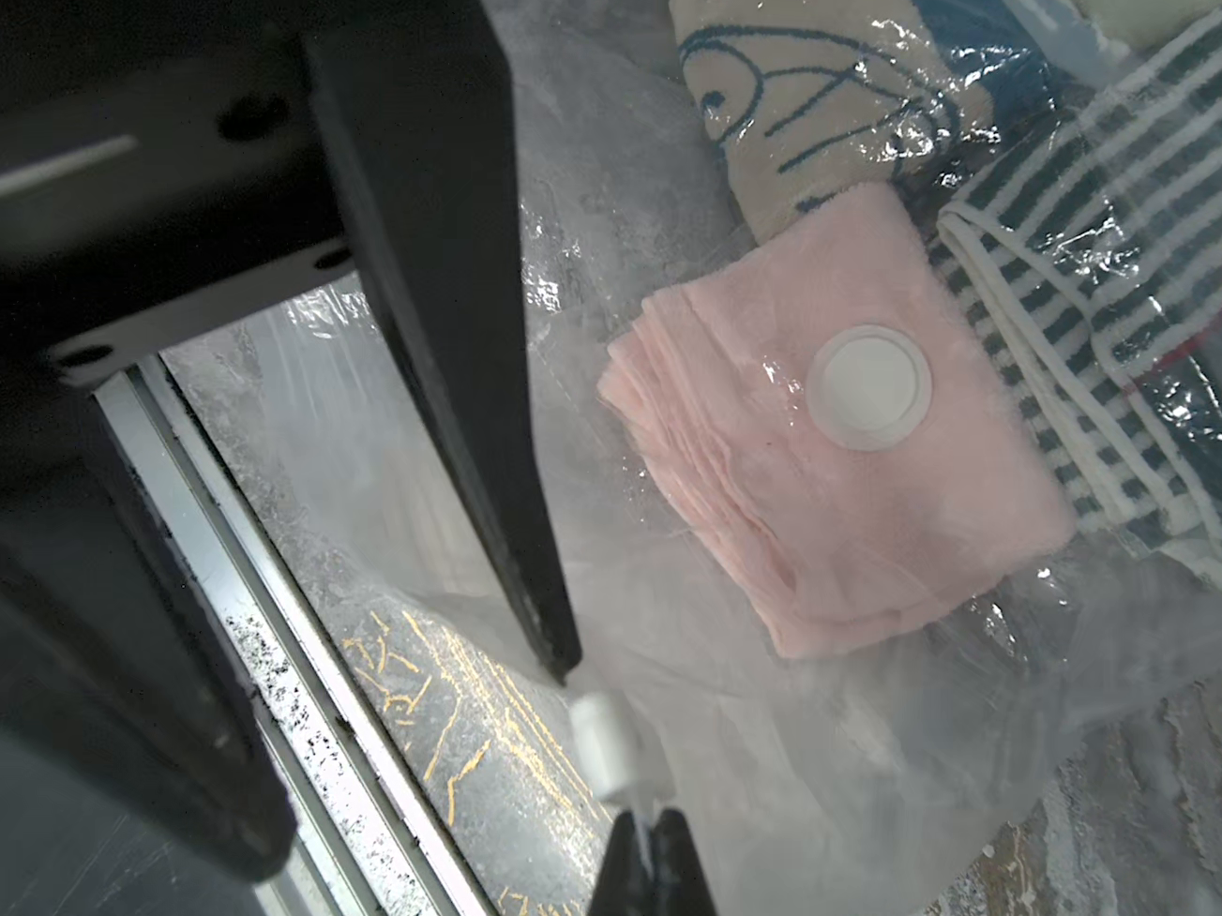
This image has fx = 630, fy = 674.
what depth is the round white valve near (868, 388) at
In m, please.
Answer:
0.287 m
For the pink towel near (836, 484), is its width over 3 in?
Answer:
yes
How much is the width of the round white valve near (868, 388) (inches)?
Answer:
2.2 in
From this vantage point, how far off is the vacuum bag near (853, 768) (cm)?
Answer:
29.2 cm
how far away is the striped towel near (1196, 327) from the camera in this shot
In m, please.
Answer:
0.303 m
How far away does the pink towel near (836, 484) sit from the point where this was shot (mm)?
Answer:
291 mm
